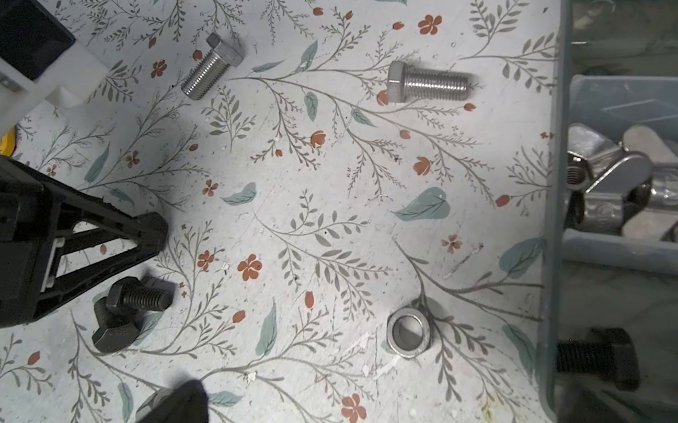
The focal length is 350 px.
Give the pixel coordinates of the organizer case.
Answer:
[553, 274]

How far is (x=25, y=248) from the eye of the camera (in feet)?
0.63

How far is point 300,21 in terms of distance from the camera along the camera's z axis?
0.28m

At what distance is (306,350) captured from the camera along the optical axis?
21.7 centimetres

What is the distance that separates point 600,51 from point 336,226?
0.629 ft

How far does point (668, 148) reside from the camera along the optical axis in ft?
0.46

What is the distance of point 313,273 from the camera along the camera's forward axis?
227mm

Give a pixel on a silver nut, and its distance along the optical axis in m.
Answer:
(409, 333), 0.188 m

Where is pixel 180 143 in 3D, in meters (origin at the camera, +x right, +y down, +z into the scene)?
(-0.122, -0.051, 0.294)

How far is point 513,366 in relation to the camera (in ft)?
0.57

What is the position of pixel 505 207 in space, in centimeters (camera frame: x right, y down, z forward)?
(9.7, -0.2, 19.3)

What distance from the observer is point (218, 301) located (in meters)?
0.25

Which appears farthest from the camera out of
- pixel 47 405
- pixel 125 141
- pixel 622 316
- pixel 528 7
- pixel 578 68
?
pixel 125 141

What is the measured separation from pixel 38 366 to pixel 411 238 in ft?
0.93

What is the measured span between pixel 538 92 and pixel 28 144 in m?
0.43

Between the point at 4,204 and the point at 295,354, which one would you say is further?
the point at 295,354

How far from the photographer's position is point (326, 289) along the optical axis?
22.1cm

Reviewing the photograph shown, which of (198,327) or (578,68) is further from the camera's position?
(198,327)

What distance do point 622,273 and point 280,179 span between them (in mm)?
211
